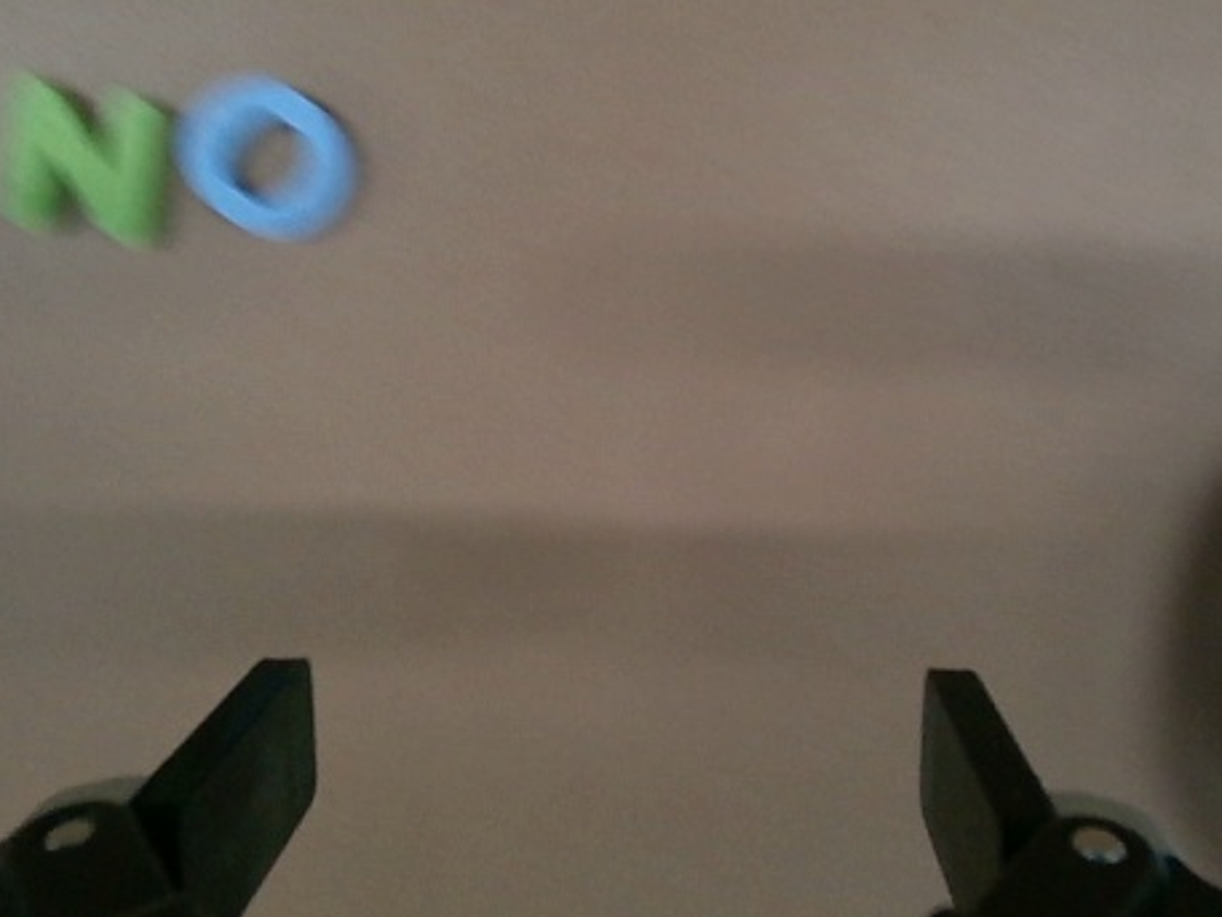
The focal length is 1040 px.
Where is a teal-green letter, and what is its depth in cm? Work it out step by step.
Position in the image: (62, 161)
Edge pixels: (1, 147), (168, 175)
Span in pixels = sqrt((168 - 1)**2 + (175 - 147)**2) = 169 px
True span ~ 3.6 cm
Distance = focal length * true span / span in pixels = 1040 * 3.6 / 169 = 22.2 cm
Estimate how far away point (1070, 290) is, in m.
0.258
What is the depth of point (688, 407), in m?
0.250
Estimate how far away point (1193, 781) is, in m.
0.279
